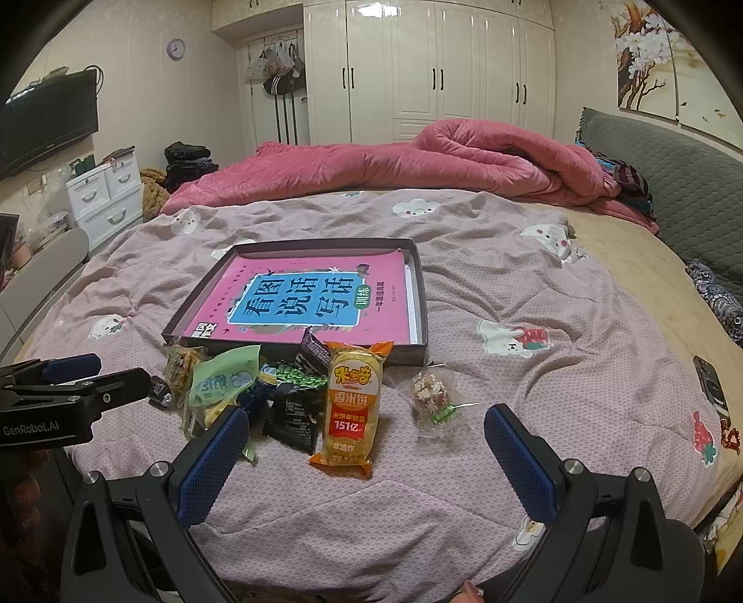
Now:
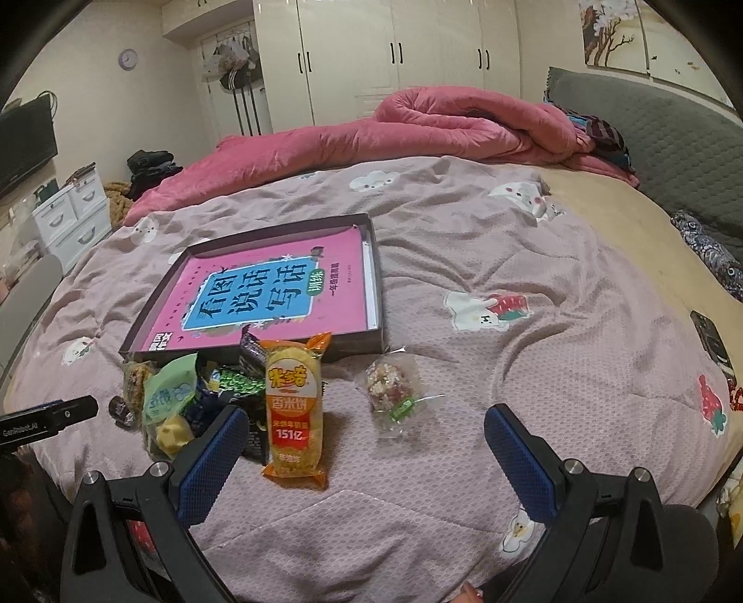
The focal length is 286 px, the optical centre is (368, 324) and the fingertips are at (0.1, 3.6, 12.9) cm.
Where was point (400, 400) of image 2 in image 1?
[442, 405]
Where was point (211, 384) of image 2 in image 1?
[262, 376]
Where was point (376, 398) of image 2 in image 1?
[422, 402]
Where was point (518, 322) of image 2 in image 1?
[540, 352]
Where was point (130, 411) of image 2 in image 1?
[170, 392]
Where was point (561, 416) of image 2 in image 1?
[570, 433]
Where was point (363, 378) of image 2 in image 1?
[408, 385]
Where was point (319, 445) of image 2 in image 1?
[372, 437]
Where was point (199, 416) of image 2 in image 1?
[249, 404]
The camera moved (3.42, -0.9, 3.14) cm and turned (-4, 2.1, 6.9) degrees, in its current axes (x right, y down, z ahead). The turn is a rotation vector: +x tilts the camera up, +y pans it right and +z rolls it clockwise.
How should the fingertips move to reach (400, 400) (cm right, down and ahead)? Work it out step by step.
In image 1: (442, 405)
Lens distortion: too large to triangulate
Depth ≈ 18.3 cm
Right of the camera = (x - centre x) × depth / focal length = (400 - 368) × 18.3 / 286 = 2.0 cm
Down from the camera = (y - centre y) × depth / focal length = (400 - 324) × 18.3 / 286 = 4.9 cm
From the fingertips = (right, down, depth) - fingertips = (2.0, 4.9, 18.3) - (0.1, 3.6, 12.9) = (1.9, 1.3, 5.4) cm
Between the fingers? no
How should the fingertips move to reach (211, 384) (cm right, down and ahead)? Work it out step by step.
In image 1: (262, 376)
Lens distortion: too large to triangulate
Depth ≈ 22.3 cm
Right of the camera ≈ -13.9 cm
Down from the camera ≈ 5.3 cm
From the fingertips = (right, down, depth) - fingertips = (-13.9, 5.3, 22.3) - (0.1, 3.6, 12.9) = (-14.0, 1.7, 9.4) cm
Between the fingers? no
